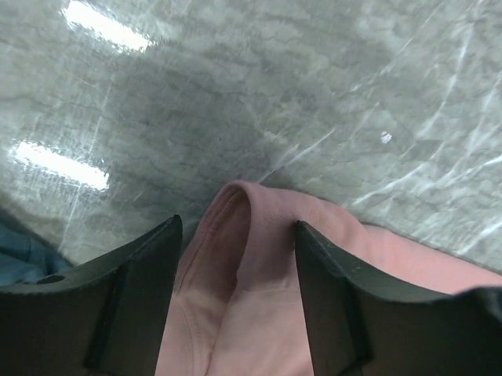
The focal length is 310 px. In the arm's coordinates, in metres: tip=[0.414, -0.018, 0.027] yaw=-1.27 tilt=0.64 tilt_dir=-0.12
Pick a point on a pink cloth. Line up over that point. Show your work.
Pink cloth: pixel (236, 324)
Where the gripper would land: (237, 226)
Offset right in the image: about -0.002 m
Offset up in the image: about -0.056 m
Image right, in the arm's axes = (cos(yaw), sin(yaw)) = (cos(-1.27), sin(-1.27)) = (0.296, -0.955)
Image up, in the arm's axes = (-sin(yaw), cos(yaw)) = (0.955, 0.296)
Move = offset right * image right + offset up * image up = -0.002 * (0.296, -0.955) + (-0.056) * (0.955, 0.296) = (-0.054, -0.015) m
Target = tip + move = (0.414, -0.018) + (-0.054, -0.015) = (0.360, -0.033) m
Distance to move = sqrt((-0.054)^2 + (-0.015)^2) = 0.056 m
Lined up before the move (within 0.02 m)? 0.056 >= 0.02, so no
